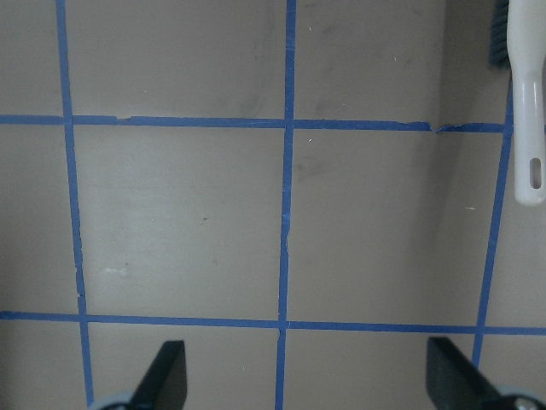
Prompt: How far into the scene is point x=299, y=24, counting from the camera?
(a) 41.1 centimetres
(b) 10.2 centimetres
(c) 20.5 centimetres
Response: (a) 41.1 centimetres

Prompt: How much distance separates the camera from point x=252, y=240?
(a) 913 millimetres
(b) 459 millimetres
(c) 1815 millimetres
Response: (b) 459 millimetres

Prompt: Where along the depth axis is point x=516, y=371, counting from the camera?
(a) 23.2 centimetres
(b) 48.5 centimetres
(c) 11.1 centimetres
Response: (b) 48.5 centimetres

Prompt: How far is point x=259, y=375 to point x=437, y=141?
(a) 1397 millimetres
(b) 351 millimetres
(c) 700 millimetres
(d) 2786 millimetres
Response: (b) 351 millimetres

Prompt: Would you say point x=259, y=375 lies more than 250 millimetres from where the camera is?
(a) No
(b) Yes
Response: (b) Yes

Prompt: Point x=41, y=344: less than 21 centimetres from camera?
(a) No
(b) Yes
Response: (a) No

